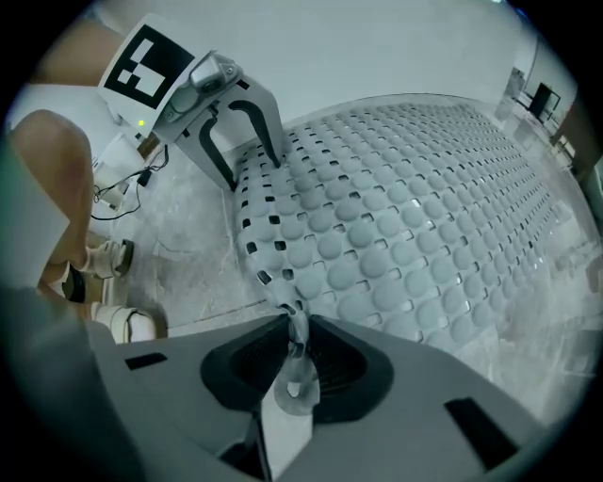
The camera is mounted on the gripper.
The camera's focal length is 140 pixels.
How much distance separates the camera from pixel <243, 250> in millimetres?
142 millimeters
Can you tell me which is farther away, pixel <361, 143> or pixel <379, 204>?
Pixel <361, 143>
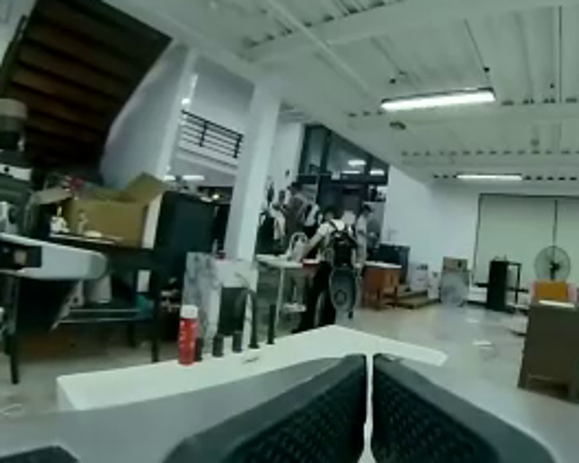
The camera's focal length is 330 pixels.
How much distance separates the camera from pixel <123, 317> in millimetres?
2556 millimeters
Can you tell me which is farther away, pixel <297, 38> or pixel <378, 286>?
Pixel <378, 286>
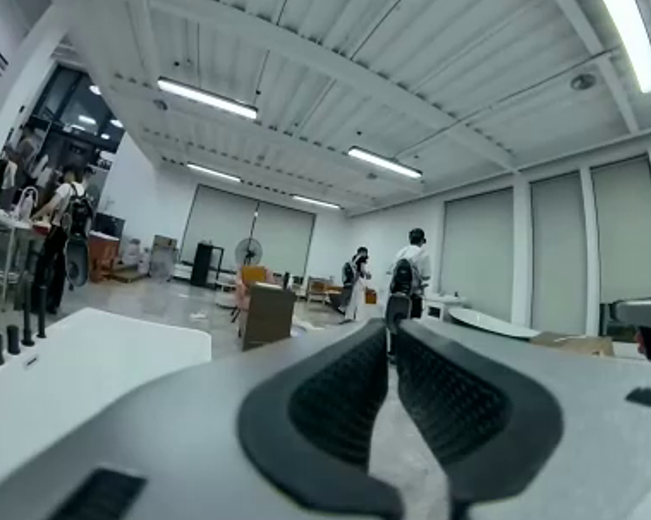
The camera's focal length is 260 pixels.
How much distance separates the camera from pixel <540, 81> in millimetres?
1385 millimeters
Can you tell me which is farther away, pixel <535, 234> or pixel <598, 186>?
Pixel <535, 234>
